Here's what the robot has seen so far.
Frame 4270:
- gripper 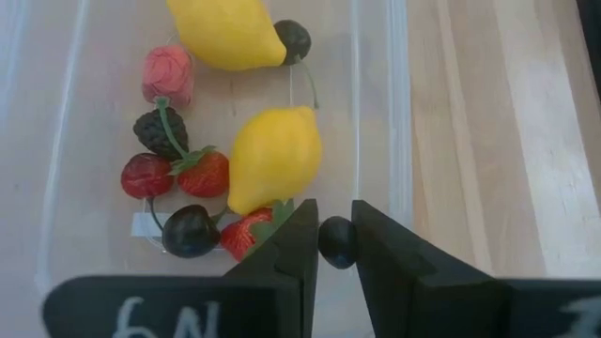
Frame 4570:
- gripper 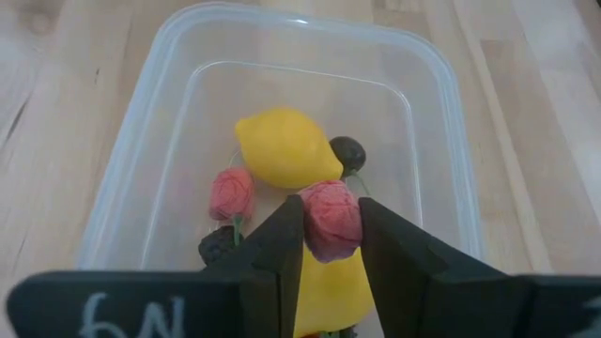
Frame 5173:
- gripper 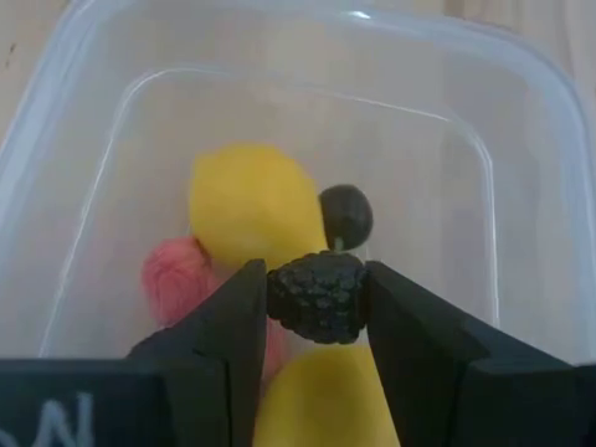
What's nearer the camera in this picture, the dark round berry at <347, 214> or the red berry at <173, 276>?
the red berry
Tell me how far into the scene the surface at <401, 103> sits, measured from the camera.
214 mm
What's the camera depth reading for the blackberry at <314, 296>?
96 mm
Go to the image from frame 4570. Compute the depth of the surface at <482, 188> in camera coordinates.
211 mm
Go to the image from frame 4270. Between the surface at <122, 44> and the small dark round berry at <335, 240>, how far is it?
168 mm
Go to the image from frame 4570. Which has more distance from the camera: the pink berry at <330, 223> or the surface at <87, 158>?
the surface at <87, 158>
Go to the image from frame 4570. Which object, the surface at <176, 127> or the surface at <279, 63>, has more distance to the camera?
the surface at <279, 63>
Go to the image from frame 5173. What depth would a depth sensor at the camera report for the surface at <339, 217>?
145 mm
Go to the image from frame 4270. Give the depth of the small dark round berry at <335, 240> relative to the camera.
98 mm
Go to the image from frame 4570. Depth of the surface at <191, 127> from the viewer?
206 mm
